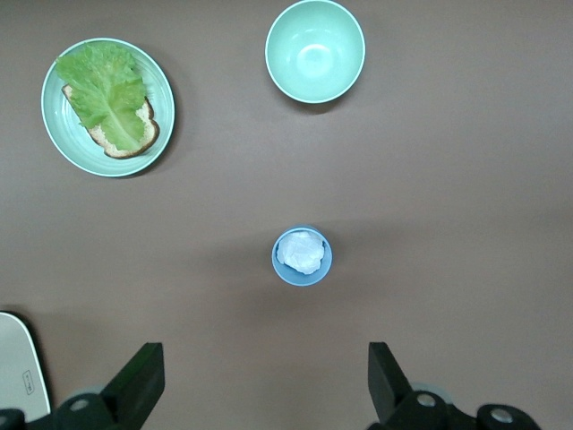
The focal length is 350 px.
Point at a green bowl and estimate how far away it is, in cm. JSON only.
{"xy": [315, 48], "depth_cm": 51.0}
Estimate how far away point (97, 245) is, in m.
0.569
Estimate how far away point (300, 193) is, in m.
0.550
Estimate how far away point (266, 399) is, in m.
0.599
